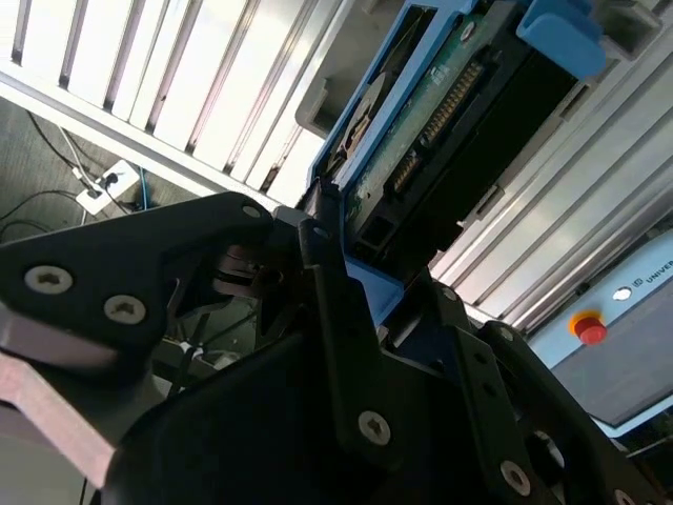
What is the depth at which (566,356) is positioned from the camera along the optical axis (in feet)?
1.605

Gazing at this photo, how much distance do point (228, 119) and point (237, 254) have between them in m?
0.315

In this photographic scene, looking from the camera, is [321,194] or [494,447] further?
[321,194]

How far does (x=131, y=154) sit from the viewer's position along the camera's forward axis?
40.3 centimetres

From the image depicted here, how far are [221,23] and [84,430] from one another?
0.361 m

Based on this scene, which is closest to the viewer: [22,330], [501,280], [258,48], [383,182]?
[22,330]

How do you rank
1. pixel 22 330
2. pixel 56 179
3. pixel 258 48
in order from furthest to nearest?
pixel 56 179 > pixel 258 48 > pixel 22 330

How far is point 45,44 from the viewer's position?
0.355 m

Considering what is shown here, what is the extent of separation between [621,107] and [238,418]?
0.438 metres

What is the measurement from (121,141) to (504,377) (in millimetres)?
406

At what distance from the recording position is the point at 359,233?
0.419ft

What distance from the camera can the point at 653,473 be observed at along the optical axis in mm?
1873

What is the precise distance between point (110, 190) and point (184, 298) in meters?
1.399

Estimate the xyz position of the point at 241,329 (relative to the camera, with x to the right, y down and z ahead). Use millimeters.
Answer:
(-358, 305, 1607)

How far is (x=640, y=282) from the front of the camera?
42.9 cm

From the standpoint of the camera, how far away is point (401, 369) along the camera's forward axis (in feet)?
0.293

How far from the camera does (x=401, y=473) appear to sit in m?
0.067

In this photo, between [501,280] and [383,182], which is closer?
[383,182]

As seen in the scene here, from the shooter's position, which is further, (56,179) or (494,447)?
(56,179)

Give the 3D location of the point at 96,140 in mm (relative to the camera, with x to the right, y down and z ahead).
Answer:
(-229, -106, 397)

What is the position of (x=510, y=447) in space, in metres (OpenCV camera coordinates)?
(0.032, 0.036, 0.075)

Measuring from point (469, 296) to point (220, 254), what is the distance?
43.2 cm

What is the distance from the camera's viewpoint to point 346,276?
9.9 cm
